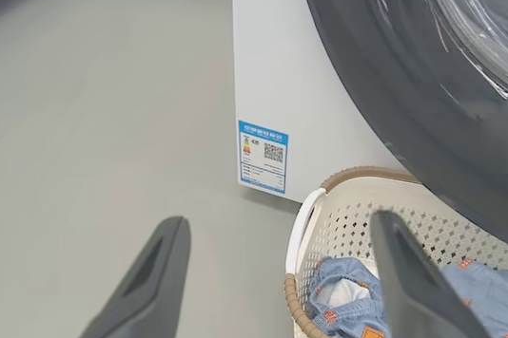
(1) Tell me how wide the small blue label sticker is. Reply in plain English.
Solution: I'd say 6.1 cm.
